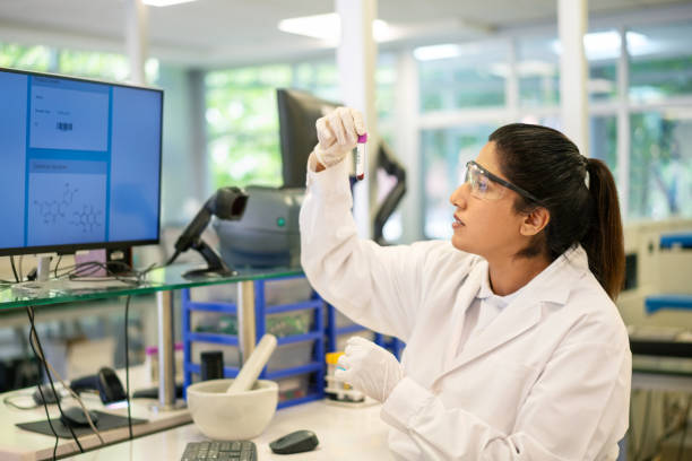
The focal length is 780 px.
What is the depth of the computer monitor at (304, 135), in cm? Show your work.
Opposite edges: (302, 91), (302, 188)
Actual span: about 27.9 cm
Span in pixels = 188 - 91 = 97 px
Distance = focal length * actual span / span in pixels = 780 * 27.9 / 97 = 224.4 cm
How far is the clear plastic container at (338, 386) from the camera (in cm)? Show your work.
Opposite edges: (327, 352), (353, 403)
Actual span: about 15.0 cm
Span in pixels = sqrt((353 - 327)^2 + (403 - 352)^2) = 57 px
Distance = focal length * actual span / span in pixels = 780 * 15.0 / 57 = 205.3 cm
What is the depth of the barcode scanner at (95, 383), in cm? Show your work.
Opposite edges: (72, 390), (116, 372)
Actual span: about 12.0 cm
Span in pixels = sqrt((116 - 72)^2 + (390 - 372)^2) = 48 px
Distance = focal length * actual span / span in pixels = 780 * 12.0 / 48 = 195.0 cm
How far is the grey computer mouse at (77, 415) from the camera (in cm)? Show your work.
Opposite edges: (60, 418), (98, 418)
Actual span: about 8.7 cm
Span in pixels = 98 - 60 = 38 px
Distance = focal length * actual span / span in pixels = 780 * 8.7 / 38 = 178.6 cm
